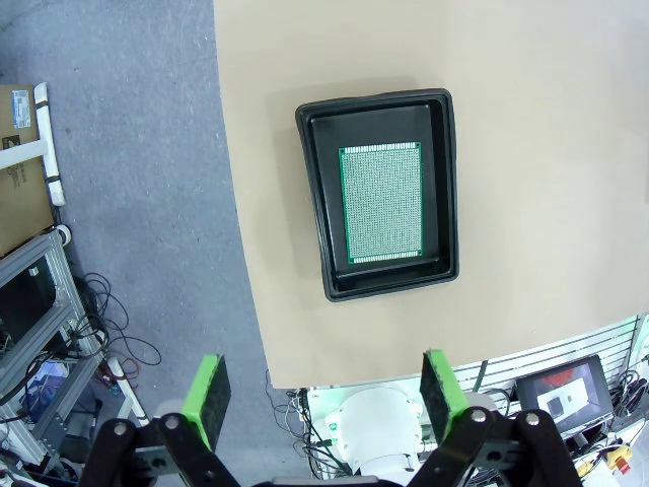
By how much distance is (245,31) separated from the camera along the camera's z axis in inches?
11.29

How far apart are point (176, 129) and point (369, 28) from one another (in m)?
1.008

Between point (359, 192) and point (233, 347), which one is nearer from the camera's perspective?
point (359, 192)

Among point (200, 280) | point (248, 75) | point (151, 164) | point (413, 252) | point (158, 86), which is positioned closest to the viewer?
point (248, 75)

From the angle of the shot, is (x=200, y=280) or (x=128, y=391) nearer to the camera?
(x=200, y=280)

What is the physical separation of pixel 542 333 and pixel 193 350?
4.544 feet

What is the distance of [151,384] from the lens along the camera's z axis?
5.048 ft

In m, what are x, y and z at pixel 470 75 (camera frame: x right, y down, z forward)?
(0.142, -0.169, 0.312)

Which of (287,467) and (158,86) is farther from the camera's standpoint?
(287,467)

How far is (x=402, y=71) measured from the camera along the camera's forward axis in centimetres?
30.9

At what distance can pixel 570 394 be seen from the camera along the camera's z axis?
24.43 inches

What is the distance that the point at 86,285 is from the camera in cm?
130.8

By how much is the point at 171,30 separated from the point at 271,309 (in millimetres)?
1079

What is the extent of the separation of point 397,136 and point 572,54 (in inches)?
9.46

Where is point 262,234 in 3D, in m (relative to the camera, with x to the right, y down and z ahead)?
(-0.063, -0.013, 0.363)

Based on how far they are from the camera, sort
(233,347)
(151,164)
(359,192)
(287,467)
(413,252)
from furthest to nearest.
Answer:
(287,467) > (233,347) > (151,164) > (413,252) > (359,192)

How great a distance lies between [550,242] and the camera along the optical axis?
0.388 m

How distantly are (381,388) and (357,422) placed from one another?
0.078 meters

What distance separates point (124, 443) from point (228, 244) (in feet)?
4.077

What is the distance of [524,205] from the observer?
0.367m

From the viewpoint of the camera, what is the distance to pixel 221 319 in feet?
4.628

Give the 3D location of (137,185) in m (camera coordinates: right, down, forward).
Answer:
(-0.673, -0.225, 1.183)

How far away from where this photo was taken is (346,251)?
0.372m
